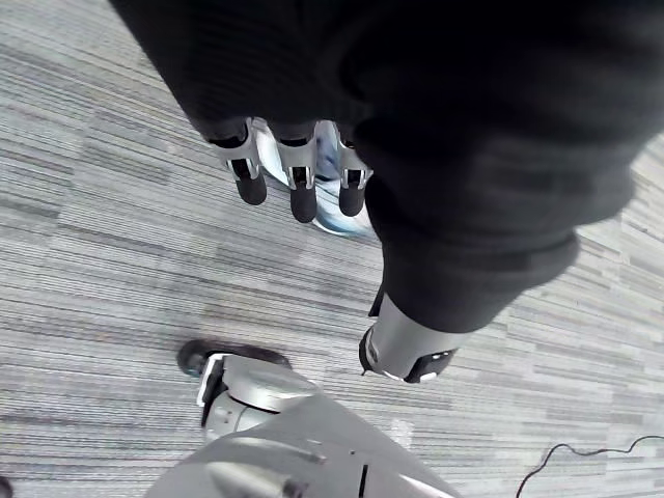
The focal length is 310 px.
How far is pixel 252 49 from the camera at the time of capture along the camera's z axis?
0.216 feet

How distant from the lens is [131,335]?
1.750 feet

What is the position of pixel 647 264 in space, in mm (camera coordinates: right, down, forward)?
(1098, 12, 1118)

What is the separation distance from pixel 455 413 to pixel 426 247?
85.0 cm

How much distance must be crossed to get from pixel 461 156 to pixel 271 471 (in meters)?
0.192

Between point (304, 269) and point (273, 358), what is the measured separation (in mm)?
183

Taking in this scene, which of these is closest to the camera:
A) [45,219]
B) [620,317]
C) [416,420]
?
[45,219]

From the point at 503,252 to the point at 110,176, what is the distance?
0.628m

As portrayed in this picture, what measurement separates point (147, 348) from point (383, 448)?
469mm

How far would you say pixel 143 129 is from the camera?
1.780ft

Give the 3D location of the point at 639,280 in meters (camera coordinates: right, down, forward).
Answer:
(1.044, 0.069, 1.094)

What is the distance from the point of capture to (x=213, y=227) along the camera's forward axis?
579 mm

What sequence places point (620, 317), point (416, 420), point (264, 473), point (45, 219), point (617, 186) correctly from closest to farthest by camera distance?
point (617, 186), point (264, 473), point (45, 219), point (416, 420), point (620, 317)

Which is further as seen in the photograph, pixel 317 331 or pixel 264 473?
pixel 317 331

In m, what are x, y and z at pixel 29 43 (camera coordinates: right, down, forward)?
(-0.490, -0.345, 0.488)

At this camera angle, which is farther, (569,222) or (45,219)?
(45,219)

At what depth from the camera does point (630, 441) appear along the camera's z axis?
104.4cm

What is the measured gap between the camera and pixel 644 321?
1.098m

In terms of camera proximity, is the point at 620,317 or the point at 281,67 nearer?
the point at 281,67

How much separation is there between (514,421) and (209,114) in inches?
41.10

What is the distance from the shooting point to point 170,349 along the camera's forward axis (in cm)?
55.2

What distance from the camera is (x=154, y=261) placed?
546 mm

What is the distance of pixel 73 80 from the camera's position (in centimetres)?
50.8
